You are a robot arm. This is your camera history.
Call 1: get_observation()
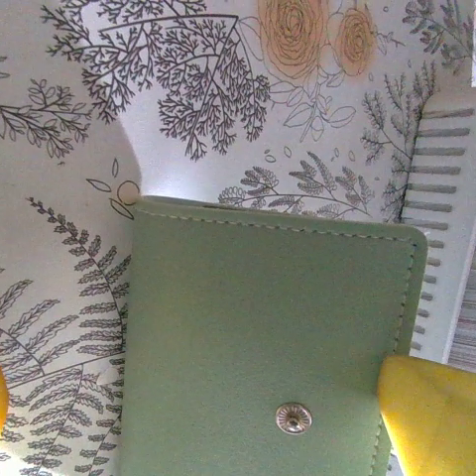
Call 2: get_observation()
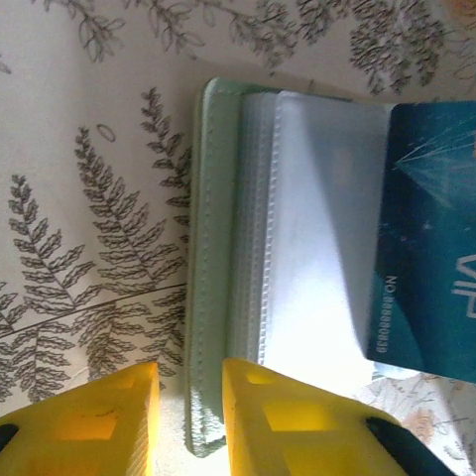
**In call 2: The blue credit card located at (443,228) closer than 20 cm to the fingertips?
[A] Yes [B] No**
[A]

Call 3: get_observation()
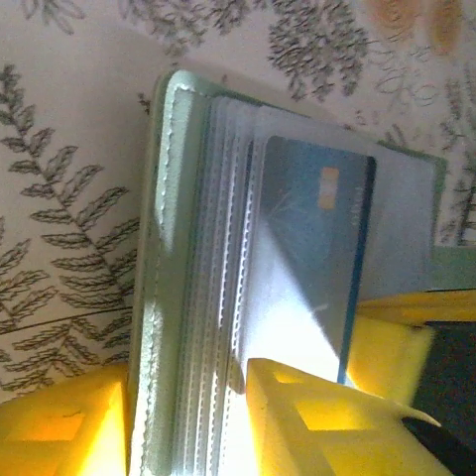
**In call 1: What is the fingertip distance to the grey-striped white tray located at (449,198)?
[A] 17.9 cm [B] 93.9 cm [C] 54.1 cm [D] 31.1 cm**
[A]

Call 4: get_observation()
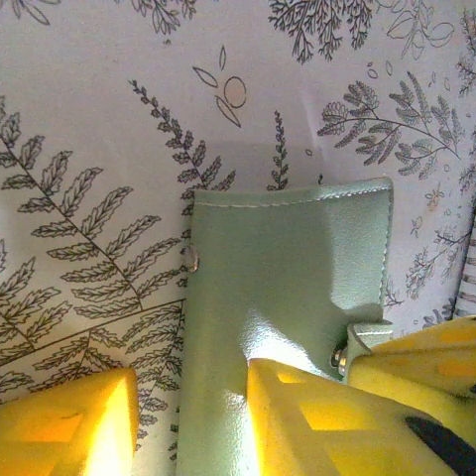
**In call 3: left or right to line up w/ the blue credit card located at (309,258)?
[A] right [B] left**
[A]

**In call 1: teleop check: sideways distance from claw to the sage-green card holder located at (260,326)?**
Right by 1.7 cm.

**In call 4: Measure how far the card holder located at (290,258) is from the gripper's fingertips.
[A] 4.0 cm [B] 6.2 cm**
[A]

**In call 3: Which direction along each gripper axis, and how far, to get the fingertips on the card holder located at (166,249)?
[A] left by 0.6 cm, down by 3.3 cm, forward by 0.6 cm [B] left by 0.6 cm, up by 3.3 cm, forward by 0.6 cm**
[B]

